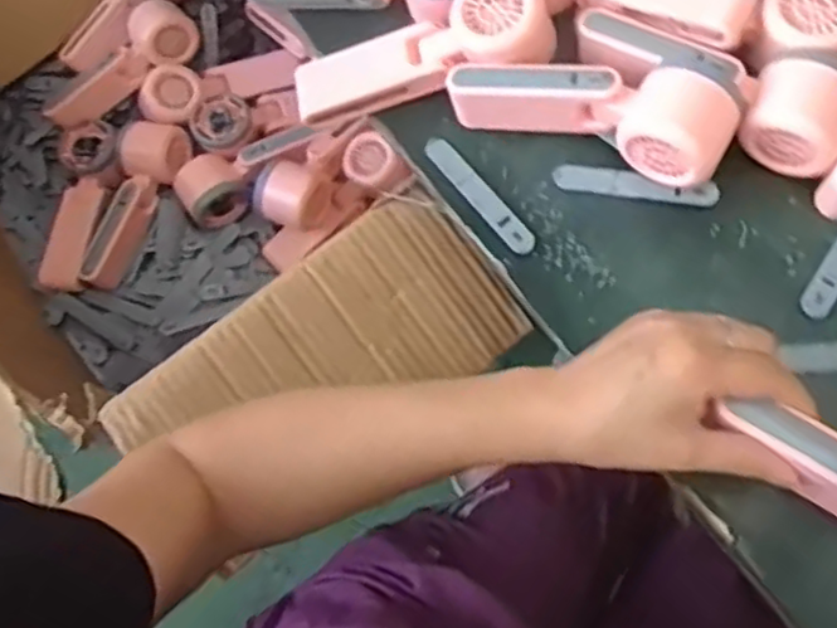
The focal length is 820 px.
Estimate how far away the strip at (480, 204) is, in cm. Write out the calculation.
Opposite edges: (428, 140), (531, 253)
Actual size ~ 9.4 cm
Size in the image = sqrt((531 - 428)**2 + (253 - 140)**2) = 153 px
Distance = focal length * actual size / size in the image = 820 * 9.4 / 153 = 50.4 cm
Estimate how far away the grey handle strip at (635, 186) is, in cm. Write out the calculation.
Opposite edges: (551, 174), (719, 197)
Actual size ~ 10.3 cm
Size in the image = sqrt((719 - 551)**2 + (197 - 174)**2) = 170 px
Distance = focal length * actual size / size in the image = 820 * 10.3 / 170 = 49.7 cm
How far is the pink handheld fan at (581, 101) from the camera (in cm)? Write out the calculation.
Opposite edges: (451, 70), (727, 149)
Actual size ~ 17.2 cm
Size in the image = sqrt((727 - 451)**2 + (149 - 70)**2) = 287 px
Distance = focal length * actual size / size in the image = 820 * 17.2 / 287 = 49.1 cm
